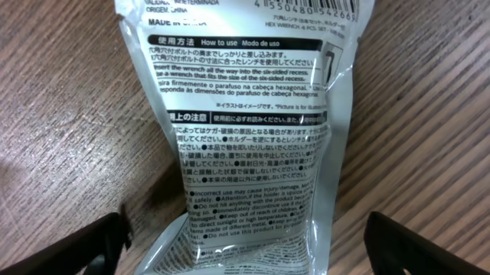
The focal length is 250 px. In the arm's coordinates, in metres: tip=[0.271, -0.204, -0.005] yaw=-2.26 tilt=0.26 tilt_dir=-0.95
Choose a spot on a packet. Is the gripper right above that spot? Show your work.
Packet: pixel (242, 61)
Spot straight below the gripper: (242, 225)
Gap right in the image ≈ -0.001 m
Gap up in the image ≈ 0.060 m
Image right, in the arm's axes = (cos(yaw), sin(yaw)) = (cos(-2.26), sin(-2.26)) = (-0.636, -0.772)
Image up, in the arm's axes = (-sin(yaw), cos(yaw)) = (0.772, -0.636)
Move = gap right × image right + gap up × image up = -0.001 × (-0.636, -0.772) + 0.060 × (0.772, -0.636) = (0.047, -0.037) m
New position = tip + move = (0.271, -0.204) + (0.047, -0.037) = (0.318, -0.241) m
Distance to move = √(0.047² + (-0.037)²) = 0.060 m
Lined up (within 0.02 m)? 0.060 ≥ 0.02, so no
